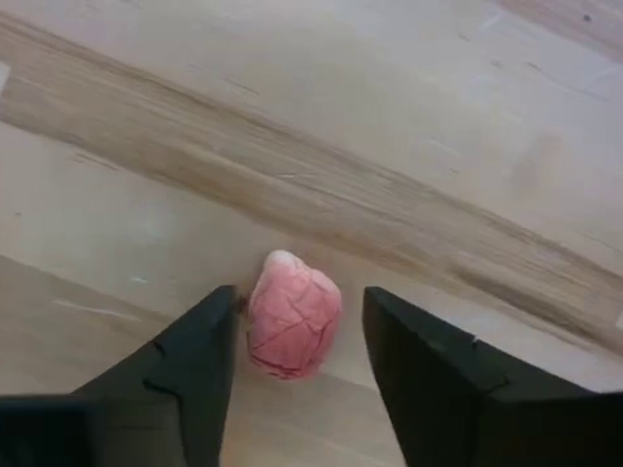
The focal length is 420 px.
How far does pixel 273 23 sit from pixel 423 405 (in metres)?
0.094

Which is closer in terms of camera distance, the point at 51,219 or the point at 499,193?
the point at 51,219

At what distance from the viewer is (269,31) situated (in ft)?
0.349

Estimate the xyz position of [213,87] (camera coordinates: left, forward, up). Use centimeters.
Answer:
(2.5, 10.4, 3.7)

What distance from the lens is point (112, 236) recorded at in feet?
0.336

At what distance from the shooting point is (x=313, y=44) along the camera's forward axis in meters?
0.109

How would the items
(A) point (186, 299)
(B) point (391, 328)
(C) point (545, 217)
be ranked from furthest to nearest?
(C) point (545, 217) → (A) point (186, 299) → (B) point (391, 328)

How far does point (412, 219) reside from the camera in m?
0.120

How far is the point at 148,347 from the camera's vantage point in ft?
0.234

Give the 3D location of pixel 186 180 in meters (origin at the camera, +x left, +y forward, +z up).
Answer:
(0.032, 0.105, 0.013)

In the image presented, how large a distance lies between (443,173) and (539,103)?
0.035 m

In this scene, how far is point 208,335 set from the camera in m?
0.077

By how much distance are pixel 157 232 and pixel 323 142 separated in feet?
0.162

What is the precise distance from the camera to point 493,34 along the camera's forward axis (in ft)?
0.393

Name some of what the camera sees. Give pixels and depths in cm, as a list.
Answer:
- pink lychee-like fruit (293, 330): 9.8 cm

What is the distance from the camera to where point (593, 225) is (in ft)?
0.435

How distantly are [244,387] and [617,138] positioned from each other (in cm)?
12.9

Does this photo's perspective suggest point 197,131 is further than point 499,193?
No
